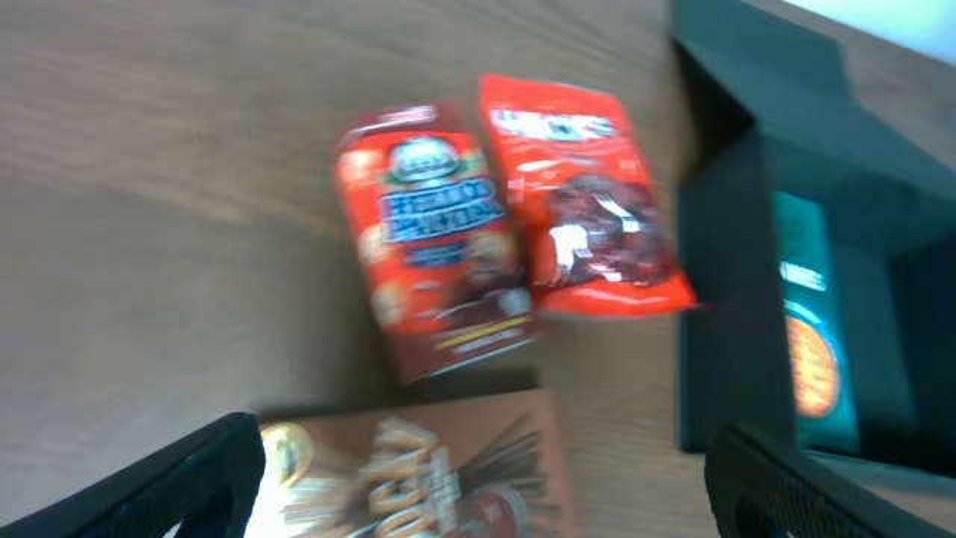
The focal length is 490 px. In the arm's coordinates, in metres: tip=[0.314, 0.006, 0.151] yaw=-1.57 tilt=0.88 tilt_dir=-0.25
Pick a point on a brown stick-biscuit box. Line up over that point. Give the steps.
Brown stick-biscuit box: pixel (411, 471)
Where the gripper would land: (390, 454)
Offset right in the picture ≈ 0.010 m
Offset up in the picture ≈ -0.007 m
Picture right, in the arm's axes = (cos(yaw), sin(yaw)) = (cos(-1.57), sin(-1.57)) = (0.001, -1.000)
Picture up, in the arm's axes = (-sin(yaw), cos(yaw)) = (1.000, 0.001)
Move = offset right × picture right + offset up × picture up = 0.010 × (0.001, -1.000) + (-0.007) × (1.000, 0.001) = (-0.007, -0.010) m
New position = tip + move = (0.314, 0.006) + (-0.007, -0.010) = (0.307, -0.004) m
Length of the move = √((-0.007)² + (-0.010)²) = 0.012 m
Lined up before moving (within 0.02 m)? 0.012 < 0.02, so yes
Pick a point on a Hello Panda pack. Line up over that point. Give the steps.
Hello Panda pack: pixel (441, 260)
Where the gripper would land: (390, 454)
Offset right in the picture ≈ 0.016 m
Offset up in the picture ≈ 0.089 m
Picture right, in the arm's axes = (cos(yaw), sin(yaw)) = (cos(-1.57), sin(-1.57)) = (0.001, -1.000)
Picture up, in the arm's axes = (-sin(yaw), cos(yaw)) = (1.000, 0.001)
Move = offset right × picture right + offset up × picture up = 0.016 × (0.001, -1.000) + 0.089 × (1.000, 0.001) = (0.089, -0.016) m
New position = tip + move = (0.314, 0.006) + (0.089, -0.016) = (0.403, -0.010) m
Length of the move = √(0.089² + (-0.016)²) = 0.090 m
Lined up before moving (within 0.02 m)? 0.090 ≥ 0.02, so no
